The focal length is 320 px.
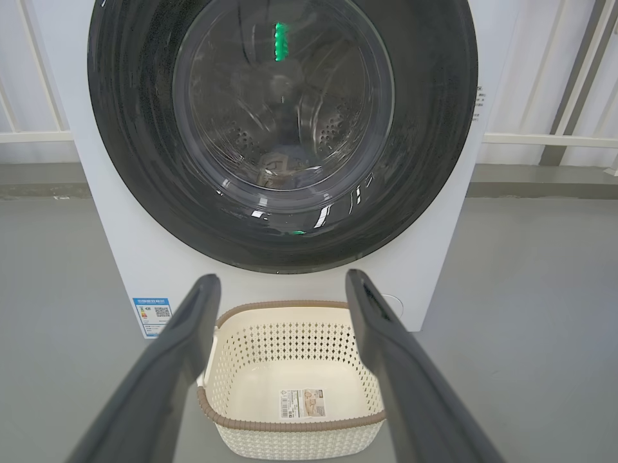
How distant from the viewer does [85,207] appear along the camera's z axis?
1.03 metres

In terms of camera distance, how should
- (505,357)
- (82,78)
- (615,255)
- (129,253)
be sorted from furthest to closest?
(615,255) > (505,357) > (129,253) > (82,78)

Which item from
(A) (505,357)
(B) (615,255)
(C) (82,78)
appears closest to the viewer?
(C) (82,78)

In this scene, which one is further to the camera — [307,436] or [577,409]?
[577,409]

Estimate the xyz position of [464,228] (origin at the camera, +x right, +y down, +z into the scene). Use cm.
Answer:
(51.5, -0.8, 107.3)

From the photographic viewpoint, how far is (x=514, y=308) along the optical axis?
74.8 centimetres

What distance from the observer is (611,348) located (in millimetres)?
654

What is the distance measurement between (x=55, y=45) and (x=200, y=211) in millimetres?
259

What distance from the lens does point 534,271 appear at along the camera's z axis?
0.88 metres

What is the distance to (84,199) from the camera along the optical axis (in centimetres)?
107.5

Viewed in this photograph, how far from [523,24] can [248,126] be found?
1172mm

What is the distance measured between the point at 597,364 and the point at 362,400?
0.48 meters

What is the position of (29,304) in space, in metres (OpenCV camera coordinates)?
(-0.637, 0.168, 0.666)

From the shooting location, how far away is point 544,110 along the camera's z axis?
1264mm

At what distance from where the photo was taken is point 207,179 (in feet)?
1.47

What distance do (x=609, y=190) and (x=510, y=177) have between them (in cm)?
40.9

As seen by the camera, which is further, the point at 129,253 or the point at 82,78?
the point at 129,253

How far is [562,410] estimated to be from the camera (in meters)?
0.53

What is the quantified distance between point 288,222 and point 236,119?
6.46 inches

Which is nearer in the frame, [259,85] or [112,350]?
[259,85]

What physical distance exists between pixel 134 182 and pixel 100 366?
0.39 metres

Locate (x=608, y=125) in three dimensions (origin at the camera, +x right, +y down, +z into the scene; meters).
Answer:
(1.245, -0.443, 1.306)

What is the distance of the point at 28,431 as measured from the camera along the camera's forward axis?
45.7cm
